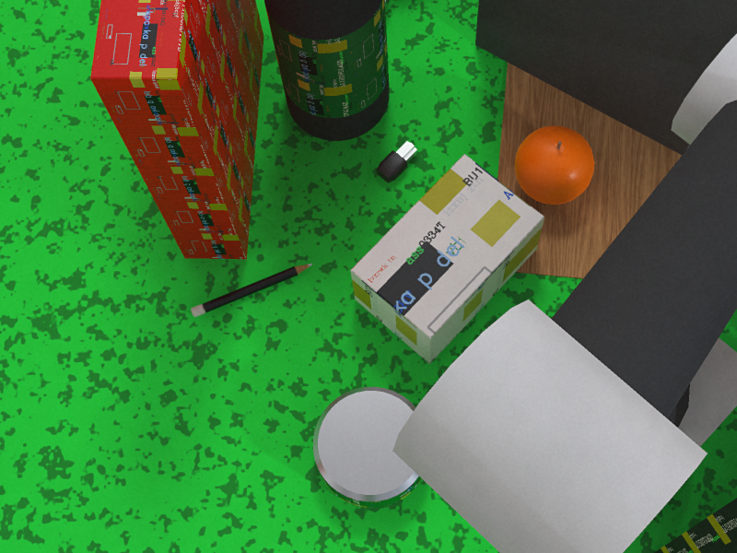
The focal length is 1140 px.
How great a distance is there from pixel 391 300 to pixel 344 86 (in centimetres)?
17.2

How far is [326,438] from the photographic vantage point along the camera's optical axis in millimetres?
830

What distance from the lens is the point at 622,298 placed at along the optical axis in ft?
1.76

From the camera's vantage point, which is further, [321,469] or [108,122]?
[108,122]

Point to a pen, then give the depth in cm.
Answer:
(248, 289), 90.3 cm

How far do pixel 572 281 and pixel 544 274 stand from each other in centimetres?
2.2

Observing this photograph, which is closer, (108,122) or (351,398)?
(351,398)

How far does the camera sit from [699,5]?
2.513 feet

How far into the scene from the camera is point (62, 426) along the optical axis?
2.879 feet

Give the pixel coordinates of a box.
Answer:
(187,111)

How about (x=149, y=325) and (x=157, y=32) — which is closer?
(x=157, y=32)

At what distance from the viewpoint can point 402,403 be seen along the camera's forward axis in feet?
2.75

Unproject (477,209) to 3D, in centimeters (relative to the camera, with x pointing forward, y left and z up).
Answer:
(85.3, -8.2, 5.0)

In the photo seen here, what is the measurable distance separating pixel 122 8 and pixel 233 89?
17.8cm

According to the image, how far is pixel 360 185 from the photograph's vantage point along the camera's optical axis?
3.081ft

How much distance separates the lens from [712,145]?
0.64m

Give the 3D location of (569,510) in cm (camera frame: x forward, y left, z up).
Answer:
(46.3, -8.2, -9.5)

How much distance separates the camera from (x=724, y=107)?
684mm

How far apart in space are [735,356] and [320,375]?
336 mm
